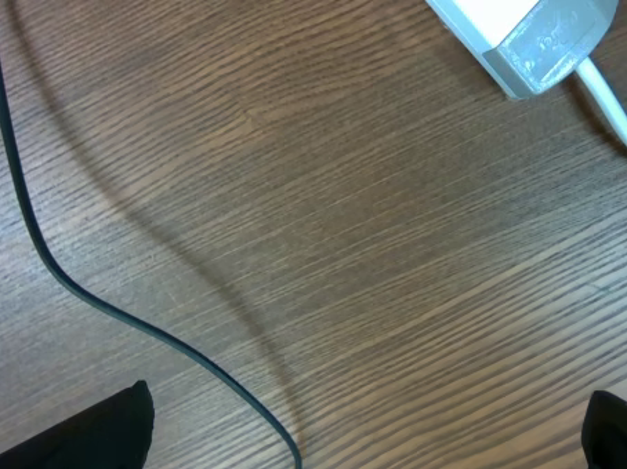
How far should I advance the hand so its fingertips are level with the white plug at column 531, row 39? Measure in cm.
Estimated 13.4 cm.
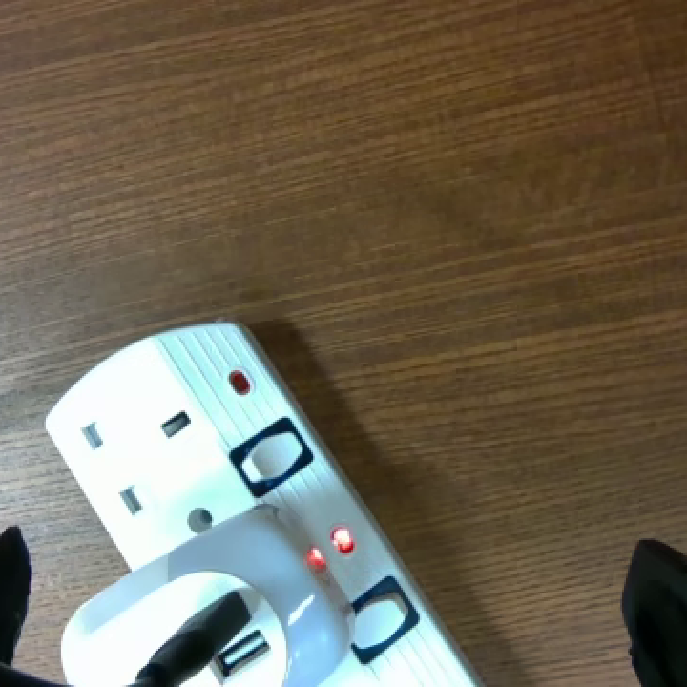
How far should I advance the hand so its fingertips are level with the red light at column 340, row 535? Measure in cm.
Estimated 6.6 cm.
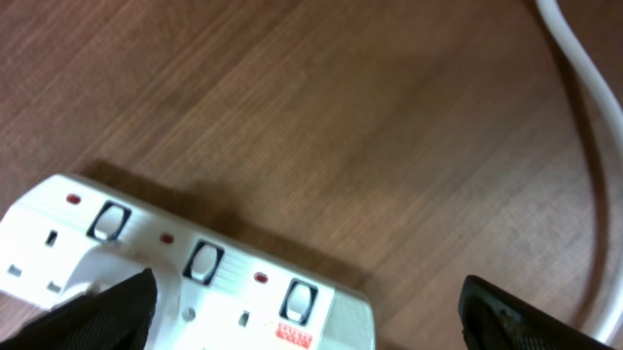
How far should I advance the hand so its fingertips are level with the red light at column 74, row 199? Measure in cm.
Estimated 7.3 cm.
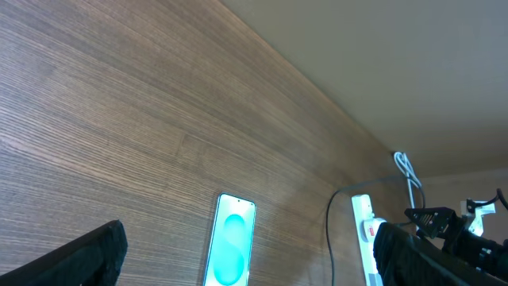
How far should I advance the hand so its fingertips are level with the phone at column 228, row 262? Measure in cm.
Estimated 17.5 cm.
